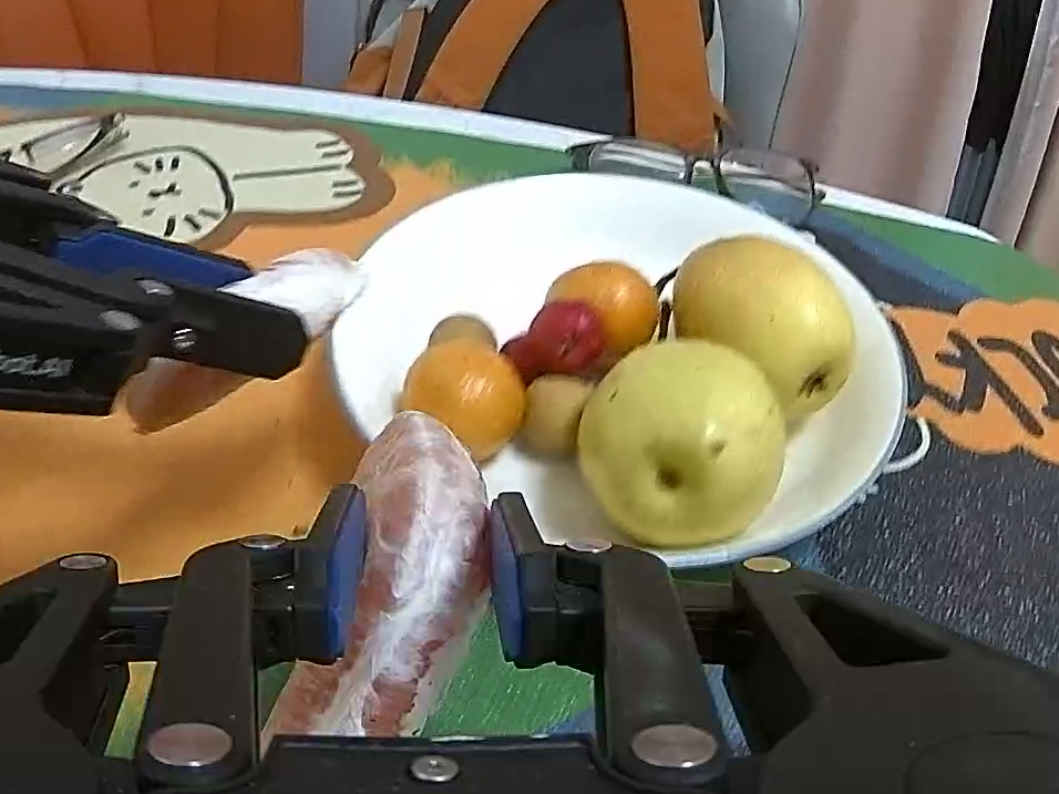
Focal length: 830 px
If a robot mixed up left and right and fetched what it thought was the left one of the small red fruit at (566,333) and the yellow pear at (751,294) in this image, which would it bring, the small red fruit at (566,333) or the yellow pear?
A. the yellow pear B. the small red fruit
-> A. the yellow pear
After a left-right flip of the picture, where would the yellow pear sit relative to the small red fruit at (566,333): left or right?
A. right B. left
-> B. left
